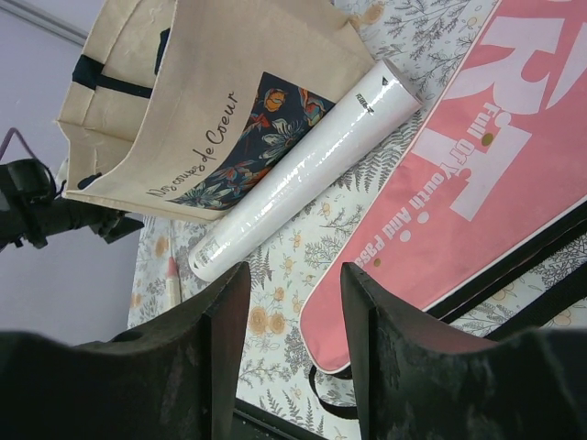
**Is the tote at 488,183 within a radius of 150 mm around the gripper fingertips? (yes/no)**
No

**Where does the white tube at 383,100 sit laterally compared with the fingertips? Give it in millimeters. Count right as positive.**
89

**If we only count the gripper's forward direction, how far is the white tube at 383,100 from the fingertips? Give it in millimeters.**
242

